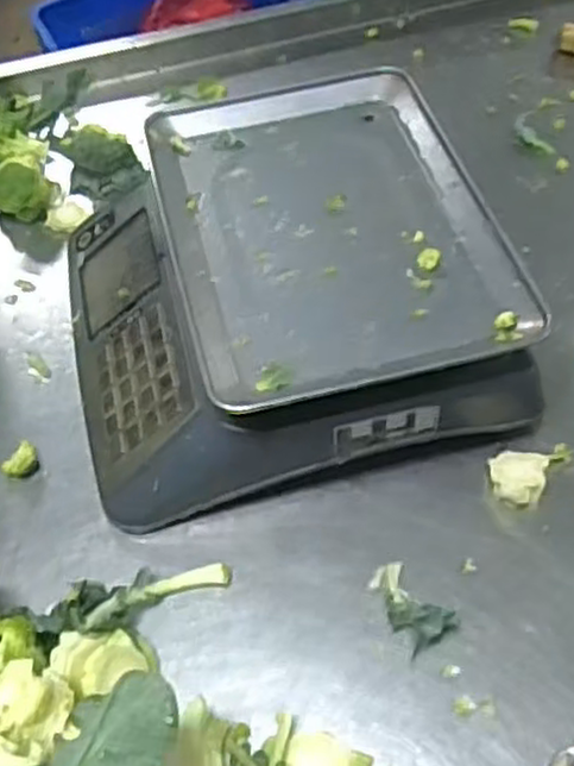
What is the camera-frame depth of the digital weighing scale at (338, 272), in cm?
69.0
